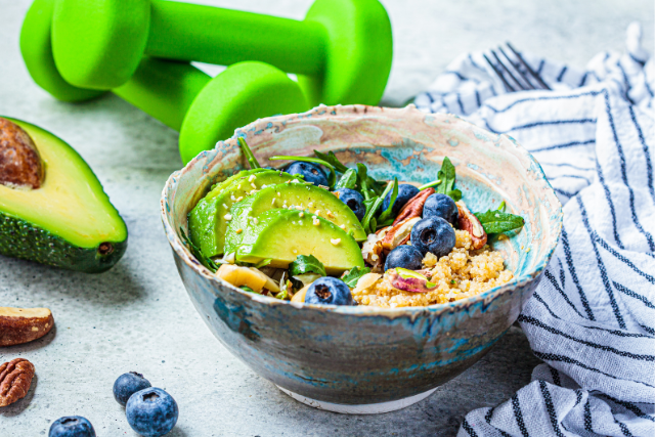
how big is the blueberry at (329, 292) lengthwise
I'd guess 15mm.
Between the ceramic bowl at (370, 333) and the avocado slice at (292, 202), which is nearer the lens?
The ceramic bowl is closer to the camera.
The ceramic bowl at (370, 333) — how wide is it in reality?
About 130mm, judging by the image.
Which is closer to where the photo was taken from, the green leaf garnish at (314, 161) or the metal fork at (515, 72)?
The nearer one is the green leaf garnish.
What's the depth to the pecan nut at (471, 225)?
Its depth is about 381mm.
